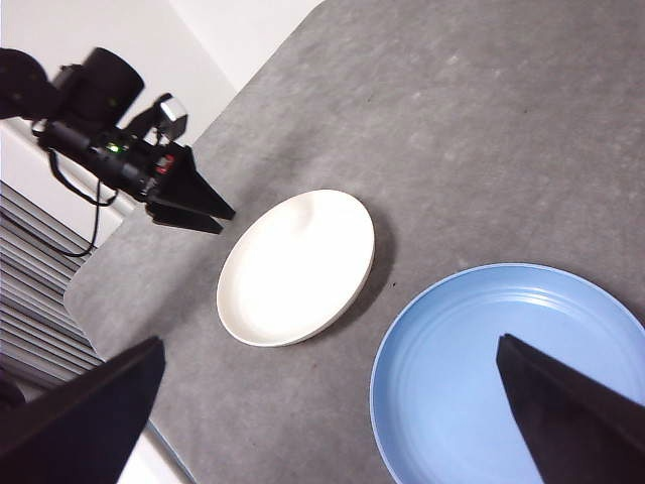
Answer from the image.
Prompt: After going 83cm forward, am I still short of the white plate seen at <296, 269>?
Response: no

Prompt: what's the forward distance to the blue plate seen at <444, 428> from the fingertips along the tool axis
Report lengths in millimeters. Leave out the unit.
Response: 165

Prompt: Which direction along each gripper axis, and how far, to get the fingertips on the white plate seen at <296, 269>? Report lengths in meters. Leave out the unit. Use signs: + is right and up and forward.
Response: [-0.038, -0.143, 0.359]

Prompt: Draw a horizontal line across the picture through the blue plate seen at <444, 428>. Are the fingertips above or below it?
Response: above

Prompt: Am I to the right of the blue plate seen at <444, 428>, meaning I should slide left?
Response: no

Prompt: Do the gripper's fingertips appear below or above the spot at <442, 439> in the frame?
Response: above

